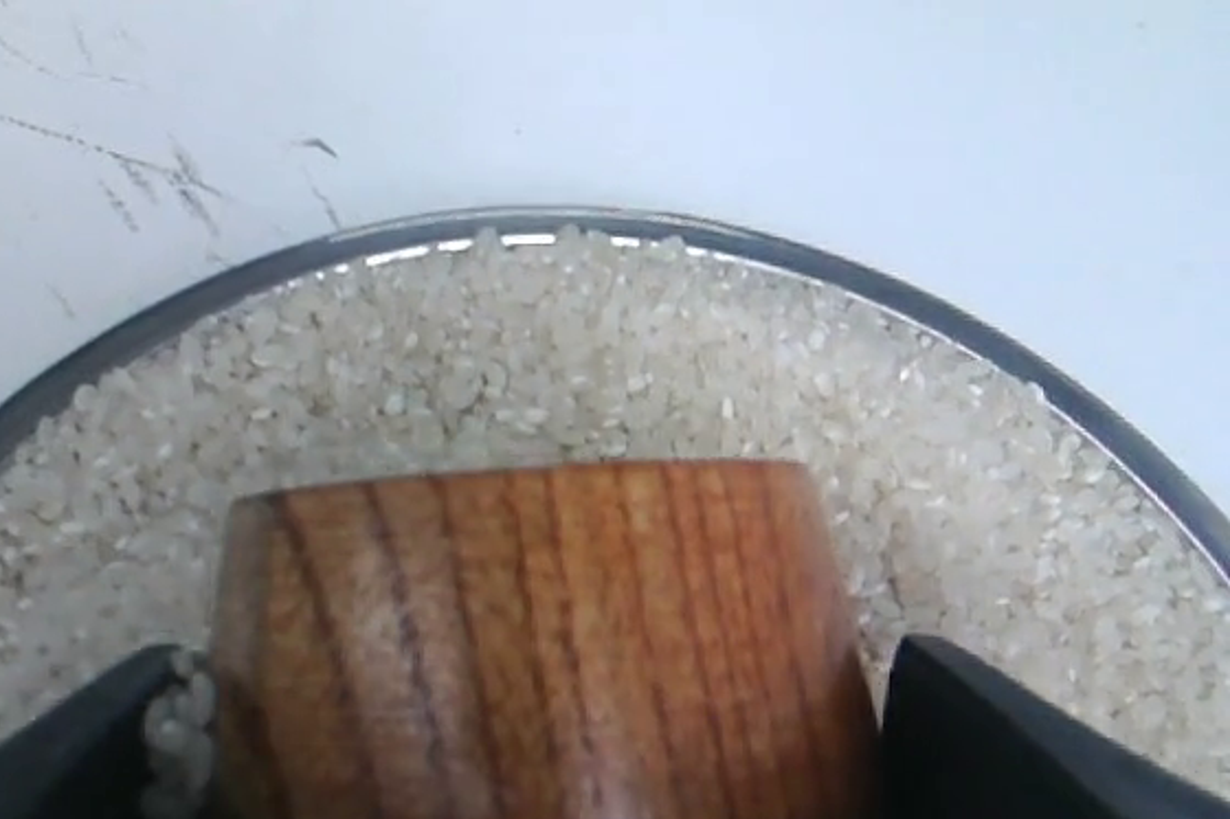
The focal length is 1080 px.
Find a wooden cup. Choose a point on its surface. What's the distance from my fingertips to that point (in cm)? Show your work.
Where the fingertips would meet: at (540, 784), depth ~ 12.0 cm
Wooden cup: at (543, 795), depth ~ 8.3 cm
Ahead = object depth - fingertip depth = 8.3 - 12.0 = -3.7 cm
Right of the fingertips ~ 0.0 cm
Down from the fingertips ~ -0.9 cm
Distance = sqrt(ahead**2 + right**2 + down**2) = sqrt((-3.7)**2 + 0.0**2 + (-0.9)**2) = 3.8 cm
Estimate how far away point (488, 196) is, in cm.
23.7
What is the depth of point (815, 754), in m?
0.094
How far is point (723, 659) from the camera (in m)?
0.091
